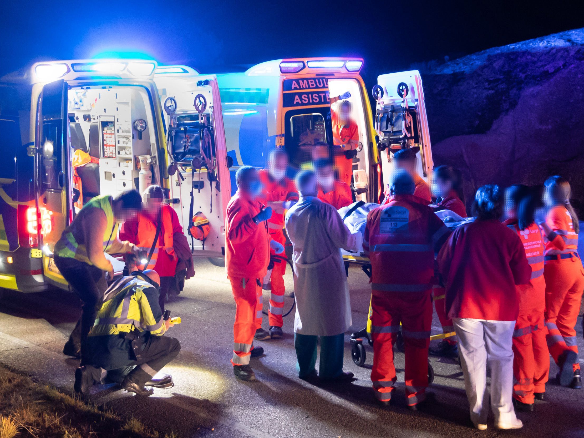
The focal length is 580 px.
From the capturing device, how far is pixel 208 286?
8.06 metres

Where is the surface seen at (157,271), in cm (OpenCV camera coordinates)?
(-118, 46, 508)

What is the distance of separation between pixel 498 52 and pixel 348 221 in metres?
13.0

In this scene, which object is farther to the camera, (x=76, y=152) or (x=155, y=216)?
(x=76, y=152)

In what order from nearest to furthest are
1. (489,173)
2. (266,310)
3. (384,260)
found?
(384,260) < (266,310) < (489,173)

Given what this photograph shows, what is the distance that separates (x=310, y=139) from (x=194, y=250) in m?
2.49

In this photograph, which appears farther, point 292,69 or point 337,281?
point 292,69

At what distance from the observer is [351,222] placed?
17.4 feet

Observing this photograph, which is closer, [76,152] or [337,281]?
[337,281]

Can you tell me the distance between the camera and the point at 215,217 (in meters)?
7.37

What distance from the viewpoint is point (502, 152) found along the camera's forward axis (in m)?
14.3

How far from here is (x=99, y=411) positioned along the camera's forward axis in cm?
407

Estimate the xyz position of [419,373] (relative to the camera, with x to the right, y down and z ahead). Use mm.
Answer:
(883, 1073, 4075)

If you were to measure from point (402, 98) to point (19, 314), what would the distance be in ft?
18.7

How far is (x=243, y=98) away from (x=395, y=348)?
4902 millimetres

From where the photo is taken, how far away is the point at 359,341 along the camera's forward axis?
196 inches

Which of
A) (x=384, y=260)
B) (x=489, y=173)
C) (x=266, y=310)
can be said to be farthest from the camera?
(x=489, y=173)

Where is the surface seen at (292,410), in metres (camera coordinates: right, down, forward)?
(0.00, 1.36, 4.17)

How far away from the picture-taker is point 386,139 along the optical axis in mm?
8359

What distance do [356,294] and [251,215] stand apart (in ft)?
9.94

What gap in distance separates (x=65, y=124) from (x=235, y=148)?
11.0 feet

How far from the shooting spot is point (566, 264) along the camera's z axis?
4381 millimetres

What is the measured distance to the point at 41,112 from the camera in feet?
20.1
